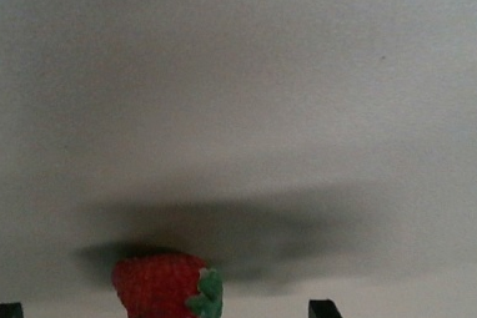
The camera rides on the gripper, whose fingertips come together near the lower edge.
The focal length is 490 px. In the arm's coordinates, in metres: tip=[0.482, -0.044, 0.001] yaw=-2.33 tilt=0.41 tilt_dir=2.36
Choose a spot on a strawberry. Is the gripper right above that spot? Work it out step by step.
Strawberry: pixel (169, 291)
Going straight down, the gripper lands at: (168, 292)
Gap right in the image ≈ 0.002 m
Gap up in the image ≈ 0.023 m
Image right, in the arm's axes = (cos(yaw), sin(yaw)) = (cos(-2.33), sin(-2.33)) = (-0.688, -0.725)
Image up, in the arm's axes = (-sin(yaw), cos(yaw)) = (0.725, -0.688)
Move = gap right × image right + gap up × image up = 0.002 × (-0.688, -0.725) + 0.023 × (0.725, -0.688) = (0.015, -0.017) m
New position = tip + move = (0.482, -0.044) + (0.015, -0.017) = (0.497, -0.061) m
Length of the move = √(0.015² + (-0.017)²) = 0.023 m
Lined up (within 0.02 m)? 0.023 ≥ 0.02, so no
